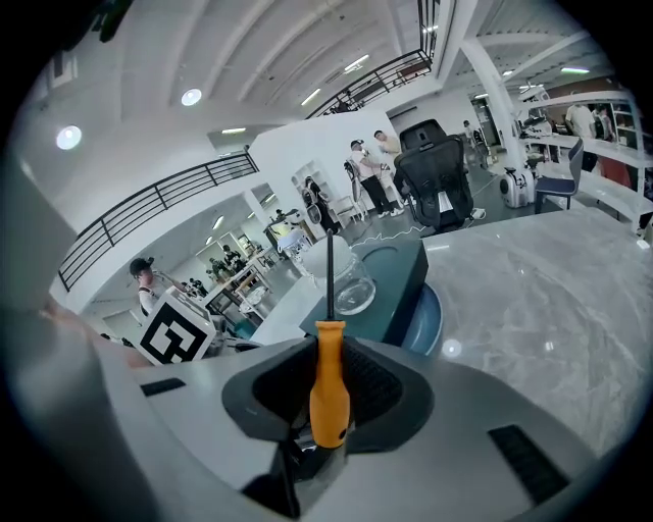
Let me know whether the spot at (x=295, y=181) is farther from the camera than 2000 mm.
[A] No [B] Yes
[B]
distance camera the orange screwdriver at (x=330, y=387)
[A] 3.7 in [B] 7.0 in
[A]
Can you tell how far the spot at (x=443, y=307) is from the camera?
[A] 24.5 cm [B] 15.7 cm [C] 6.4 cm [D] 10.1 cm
[A]
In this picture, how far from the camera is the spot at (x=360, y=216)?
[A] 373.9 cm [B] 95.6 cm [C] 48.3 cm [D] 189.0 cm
[A]
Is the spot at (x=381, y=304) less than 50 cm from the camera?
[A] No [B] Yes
[B]
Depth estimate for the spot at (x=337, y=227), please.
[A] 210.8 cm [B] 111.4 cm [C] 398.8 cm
[C]
